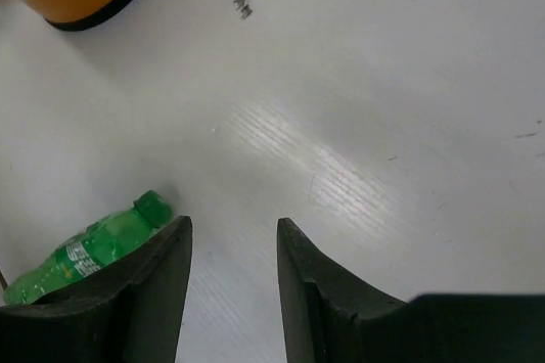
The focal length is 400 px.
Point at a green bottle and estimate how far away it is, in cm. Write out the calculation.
Location: (120, 233)
Edges: (4, 301), (168, 205)
Span in the image = √((168 − 4)² + (301 − 205)²) = 190 px
True span ≈ 16.2 cm
Distance from the camera = focal length × true span / span in the image = 400 × 16.2 / 190 = 34.1 cm
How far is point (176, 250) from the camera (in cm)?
11.8
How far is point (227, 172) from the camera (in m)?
0.343
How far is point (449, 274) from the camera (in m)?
0.250
